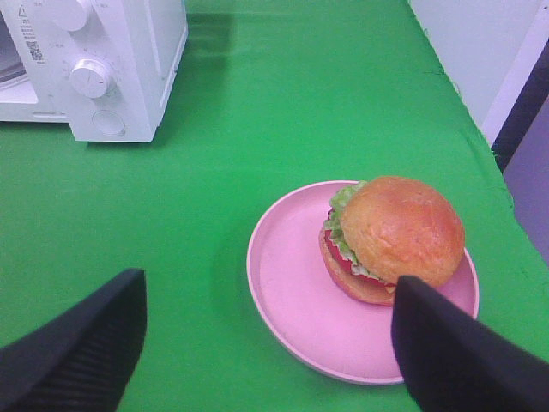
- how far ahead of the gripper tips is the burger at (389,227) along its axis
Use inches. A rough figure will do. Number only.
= 8
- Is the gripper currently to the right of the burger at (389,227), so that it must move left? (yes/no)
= No
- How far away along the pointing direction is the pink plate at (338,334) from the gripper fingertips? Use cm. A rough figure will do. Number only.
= 19
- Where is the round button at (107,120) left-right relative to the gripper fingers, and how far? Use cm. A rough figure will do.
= left by 18
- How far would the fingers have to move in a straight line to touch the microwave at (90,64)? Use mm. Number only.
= 401
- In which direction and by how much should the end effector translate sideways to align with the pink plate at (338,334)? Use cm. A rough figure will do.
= right by 6
